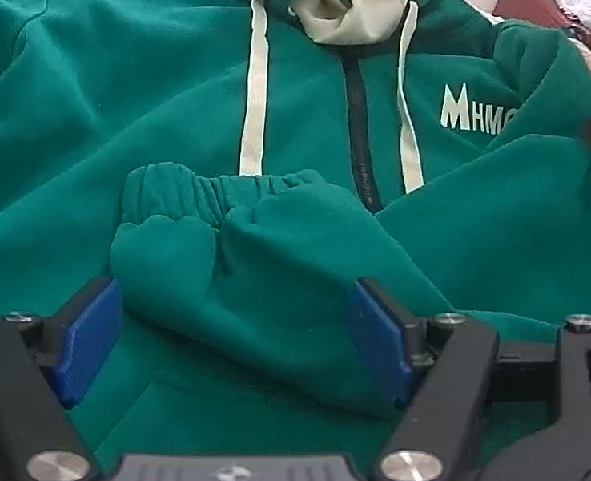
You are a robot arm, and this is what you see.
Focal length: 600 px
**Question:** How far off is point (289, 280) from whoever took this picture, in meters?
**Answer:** ~0.261 meters

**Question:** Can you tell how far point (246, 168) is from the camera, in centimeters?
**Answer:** ~35.4 centimeters

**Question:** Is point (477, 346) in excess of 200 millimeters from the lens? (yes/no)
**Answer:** no

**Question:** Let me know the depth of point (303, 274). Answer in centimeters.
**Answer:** ~25.9 centimeters

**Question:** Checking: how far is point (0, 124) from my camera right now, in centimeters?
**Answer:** ~27.2 centimeters

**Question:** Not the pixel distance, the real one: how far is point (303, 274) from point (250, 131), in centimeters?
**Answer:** ~14.4 centimeters

